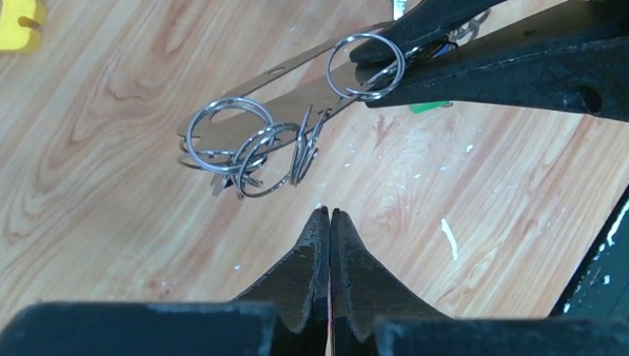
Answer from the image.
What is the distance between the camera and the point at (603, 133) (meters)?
Looks like 0.361 meters.
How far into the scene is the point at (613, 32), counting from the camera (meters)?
Somewhere near 0.089 meters.
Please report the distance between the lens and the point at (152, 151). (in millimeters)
The point at (152, 151) sits about 314 millimeters away.
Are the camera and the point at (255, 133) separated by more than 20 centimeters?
Nope
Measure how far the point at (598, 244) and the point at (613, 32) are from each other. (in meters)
Roughly 0.343 meters in a straight line.
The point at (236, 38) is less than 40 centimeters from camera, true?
Yep
